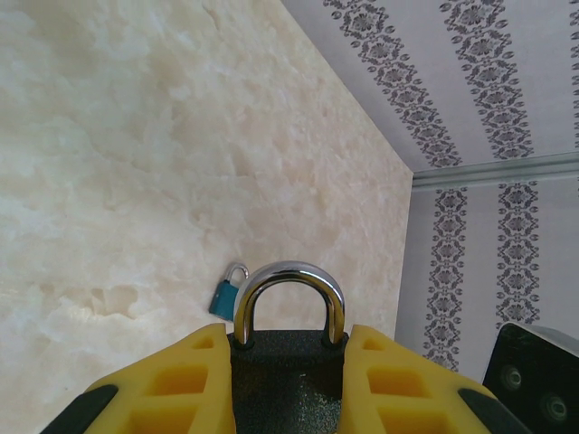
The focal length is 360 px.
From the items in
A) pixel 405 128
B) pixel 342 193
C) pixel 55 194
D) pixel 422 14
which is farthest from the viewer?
pixel 405 128

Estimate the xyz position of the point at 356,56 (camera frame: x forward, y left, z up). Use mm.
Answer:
(575, -119, 265)

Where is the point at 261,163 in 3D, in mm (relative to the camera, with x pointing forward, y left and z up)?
(439, 27, 70)

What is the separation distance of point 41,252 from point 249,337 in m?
0.237

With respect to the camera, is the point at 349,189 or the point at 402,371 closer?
the point at 402,371

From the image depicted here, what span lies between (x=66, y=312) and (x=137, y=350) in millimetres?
70

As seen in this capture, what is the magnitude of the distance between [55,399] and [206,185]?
0.724ft

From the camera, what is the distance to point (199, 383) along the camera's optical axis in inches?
2.84

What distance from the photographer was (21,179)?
0.248 meters

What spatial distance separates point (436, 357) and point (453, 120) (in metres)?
0.474

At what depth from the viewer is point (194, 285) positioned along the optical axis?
35.6 centimetres

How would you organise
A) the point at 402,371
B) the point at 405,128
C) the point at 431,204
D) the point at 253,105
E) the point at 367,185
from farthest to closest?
the point at 431,204 > the point at 405,128 > the point at 367,185 > the point at 253,105 > the point at 402,371

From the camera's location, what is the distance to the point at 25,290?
247mm

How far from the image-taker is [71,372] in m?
0.266

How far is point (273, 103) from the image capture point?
46.0cm

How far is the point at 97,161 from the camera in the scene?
288mm

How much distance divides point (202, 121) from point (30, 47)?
15.4 cm

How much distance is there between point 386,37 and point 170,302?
1.580 feet

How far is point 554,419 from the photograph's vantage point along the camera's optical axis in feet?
0.398

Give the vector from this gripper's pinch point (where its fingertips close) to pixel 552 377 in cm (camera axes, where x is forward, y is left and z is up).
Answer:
(3.0, -9.4, -2.1)

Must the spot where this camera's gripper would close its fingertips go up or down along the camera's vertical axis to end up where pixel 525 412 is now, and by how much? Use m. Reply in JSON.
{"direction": "down", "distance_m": 0.037}

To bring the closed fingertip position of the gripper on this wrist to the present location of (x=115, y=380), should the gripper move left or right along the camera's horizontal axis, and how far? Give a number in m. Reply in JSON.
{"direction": "left", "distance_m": 0.032}

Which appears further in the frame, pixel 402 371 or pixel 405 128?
pixel 405 128

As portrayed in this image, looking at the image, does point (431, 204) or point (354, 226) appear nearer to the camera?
point (354, 226)

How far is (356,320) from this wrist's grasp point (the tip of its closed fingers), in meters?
0.543

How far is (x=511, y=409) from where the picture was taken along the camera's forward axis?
0.444ft

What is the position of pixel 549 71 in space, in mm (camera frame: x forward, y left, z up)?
(530, -401, 223)
